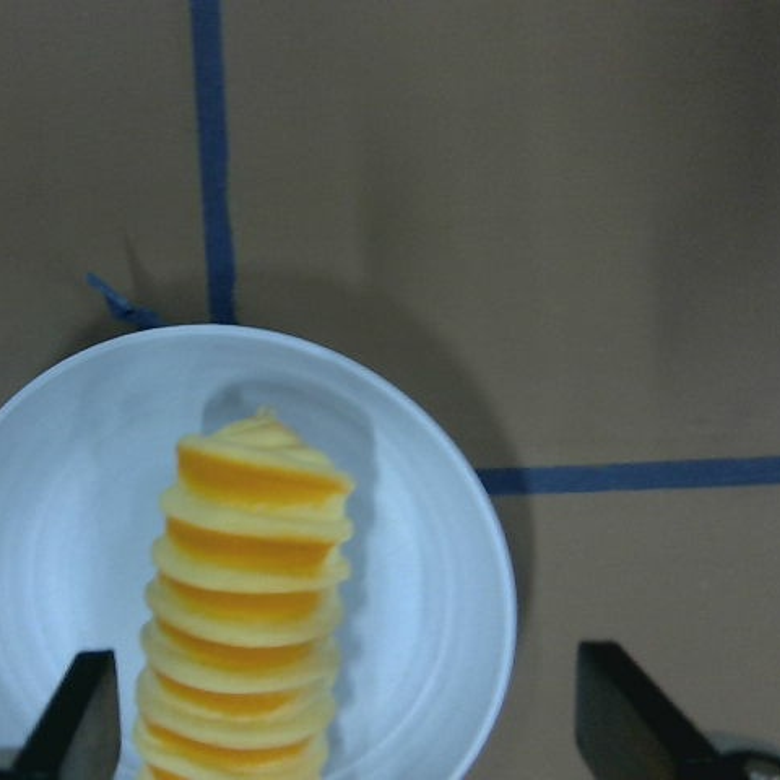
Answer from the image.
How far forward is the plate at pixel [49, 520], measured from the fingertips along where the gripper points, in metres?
0.115 metres
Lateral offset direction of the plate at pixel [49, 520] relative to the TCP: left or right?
Left
